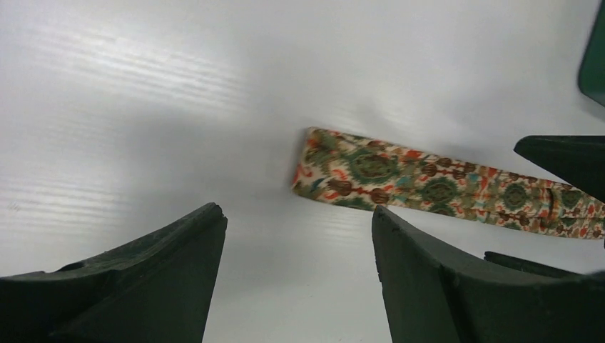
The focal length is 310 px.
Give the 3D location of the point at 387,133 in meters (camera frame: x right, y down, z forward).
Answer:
(0.066, -0.034, 0.253)

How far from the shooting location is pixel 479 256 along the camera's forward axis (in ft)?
1.10

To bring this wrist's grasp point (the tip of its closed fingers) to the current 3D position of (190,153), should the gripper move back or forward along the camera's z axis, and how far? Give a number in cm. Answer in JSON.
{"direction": "forward", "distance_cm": 4.5}

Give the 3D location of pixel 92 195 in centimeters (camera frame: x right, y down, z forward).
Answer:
(-12.3, 1.2, 17.6)

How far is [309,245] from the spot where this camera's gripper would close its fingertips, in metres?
0.10

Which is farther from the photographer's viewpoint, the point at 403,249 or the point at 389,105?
the point at 389,105

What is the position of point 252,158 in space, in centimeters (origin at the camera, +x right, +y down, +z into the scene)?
(-3.7, -1.1, 21.1)

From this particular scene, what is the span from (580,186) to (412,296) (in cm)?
19.5

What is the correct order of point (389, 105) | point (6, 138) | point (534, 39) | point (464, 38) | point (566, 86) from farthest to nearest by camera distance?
1. point (566, 86)
2. point (534, 39)
3. point (464, 38)
4. point (389, 105)
5. point (6, 138)

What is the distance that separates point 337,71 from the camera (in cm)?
22.6

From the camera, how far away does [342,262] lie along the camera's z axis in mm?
258

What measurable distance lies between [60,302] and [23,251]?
0.16 meters

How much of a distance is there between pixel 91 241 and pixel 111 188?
0.03 m

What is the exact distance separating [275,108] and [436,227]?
0.645ft

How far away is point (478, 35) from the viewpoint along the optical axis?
27.5 centimetres

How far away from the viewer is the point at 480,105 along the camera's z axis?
0.29 meters

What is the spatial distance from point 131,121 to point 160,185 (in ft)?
0.13

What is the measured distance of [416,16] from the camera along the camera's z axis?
245 millimetres

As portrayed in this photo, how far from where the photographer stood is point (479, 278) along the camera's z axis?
0.06 meters

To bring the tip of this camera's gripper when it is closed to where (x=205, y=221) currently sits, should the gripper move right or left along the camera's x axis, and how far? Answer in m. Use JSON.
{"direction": "left", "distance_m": 0.035}

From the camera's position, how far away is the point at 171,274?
9.2 cm

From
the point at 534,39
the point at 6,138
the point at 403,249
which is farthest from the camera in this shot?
the point at 534,39

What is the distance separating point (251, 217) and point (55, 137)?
0.397 ft

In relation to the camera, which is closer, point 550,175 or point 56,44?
point 56,44

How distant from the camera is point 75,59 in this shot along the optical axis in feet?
0.53

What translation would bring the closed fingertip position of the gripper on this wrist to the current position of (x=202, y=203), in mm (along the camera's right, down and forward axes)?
(-63, 2, 53)
